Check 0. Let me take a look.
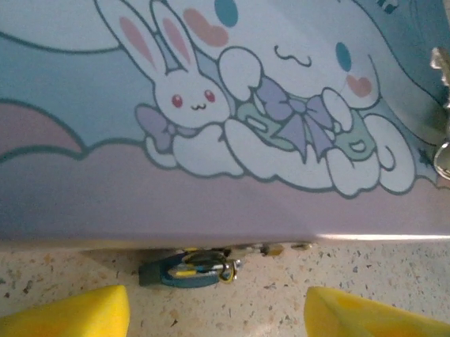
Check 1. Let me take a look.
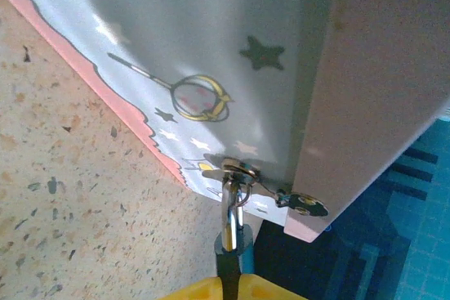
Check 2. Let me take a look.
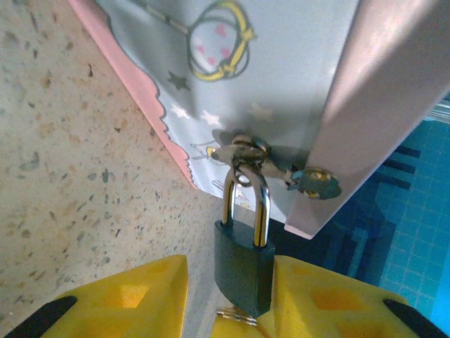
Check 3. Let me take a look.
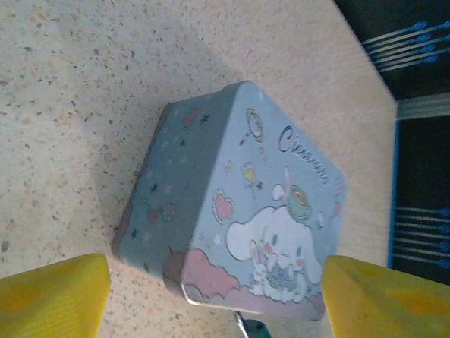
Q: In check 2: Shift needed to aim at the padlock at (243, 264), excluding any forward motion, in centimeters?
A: The alignment correction needed for the padlock at (243, 264) in the end effector's frame is 0.4 centimetres right and 0.8 centimetres up.
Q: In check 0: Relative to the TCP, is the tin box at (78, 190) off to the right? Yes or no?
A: no
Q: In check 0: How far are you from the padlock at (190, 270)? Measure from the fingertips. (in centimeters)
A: The padlock at (190, 270) sits 1.6 centimetres from the gripper's fingertips.
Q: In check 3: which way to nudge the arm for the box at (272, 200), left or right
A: To grasp the box at (272, 200), the jaws have to slide right.
